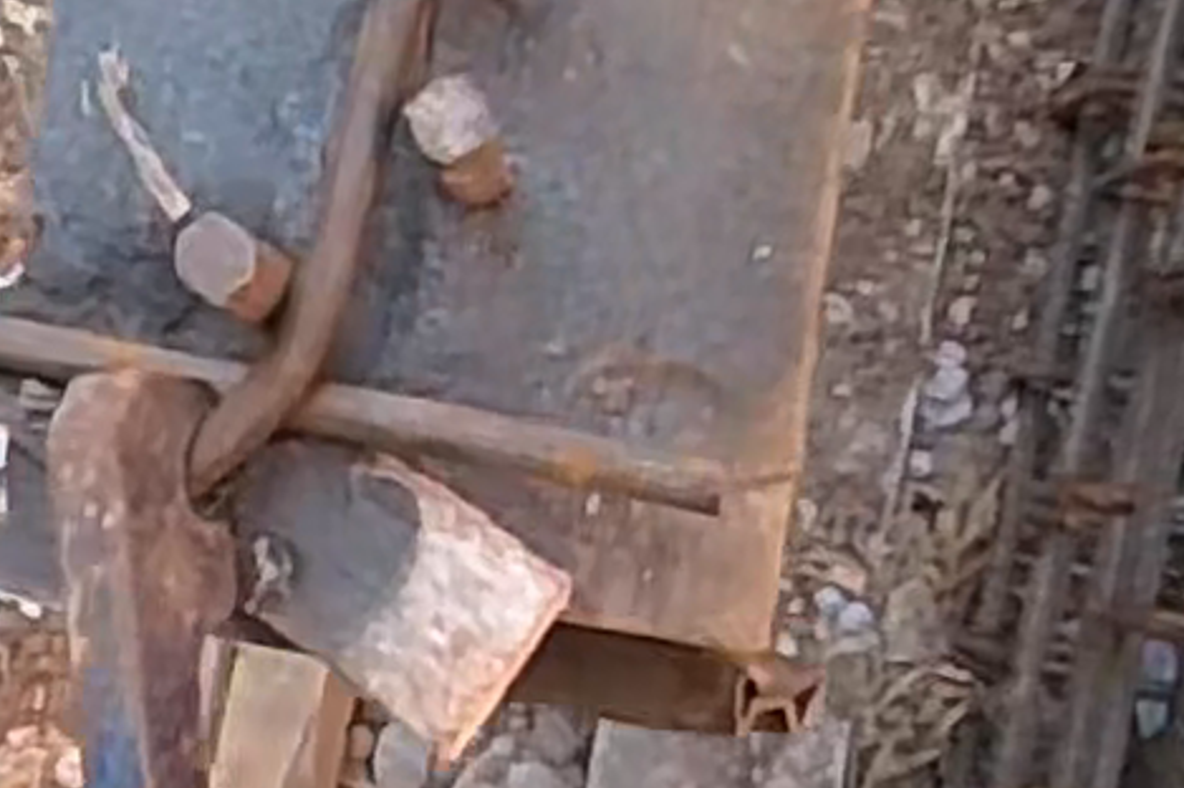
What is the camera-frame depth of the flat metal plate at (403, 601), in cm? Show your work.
Edges: (245, 481), (521, 676)
True span across the line of sight ≈ 4.9 cm
Apparent span = √((521 − 245)² + (676 − 481)²) = 338 px
Focal length ≈ 1840 px
Distance = focal length × true span ÷ apparent span = 1840 × 4.9 ÷ 338 = 26.7 cm
